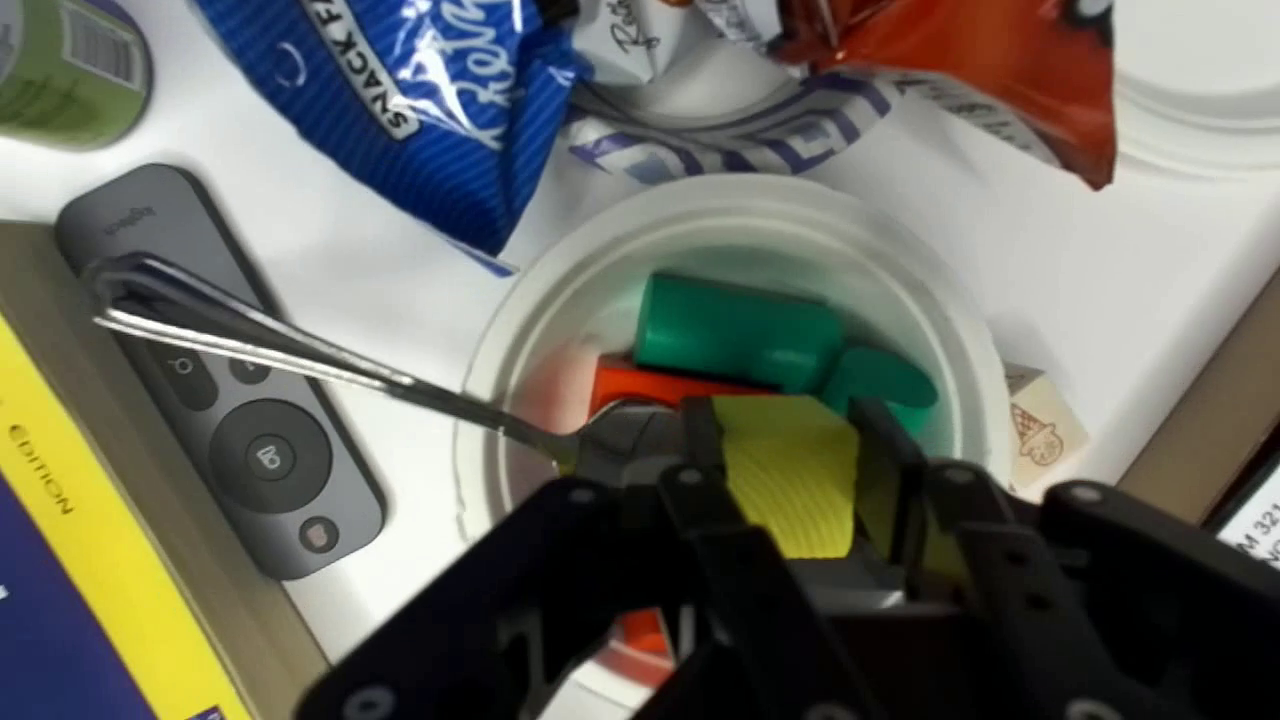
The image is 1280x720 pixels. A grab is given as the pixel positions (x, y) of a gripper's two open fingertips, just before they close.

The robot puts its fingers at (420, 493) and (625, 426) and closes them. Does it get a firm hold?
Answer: Yes

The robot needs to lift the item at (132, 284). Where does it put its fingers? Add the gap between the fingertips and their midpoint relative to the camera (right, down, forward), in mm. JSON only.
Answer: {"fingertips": [[347, 407], [400, 301]], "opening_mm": 31, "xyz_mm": [-70, -2, 191]}

